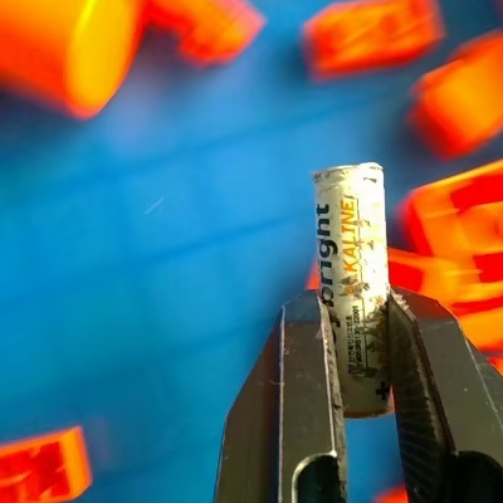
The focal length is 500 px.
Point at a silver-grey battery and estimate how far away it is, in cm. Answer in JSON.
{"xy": [352, 260], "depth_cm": 9.3}
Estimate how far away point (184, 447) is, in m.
0.146
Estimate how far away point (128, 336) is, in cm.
14.7
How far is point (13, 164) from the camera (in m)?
0.144
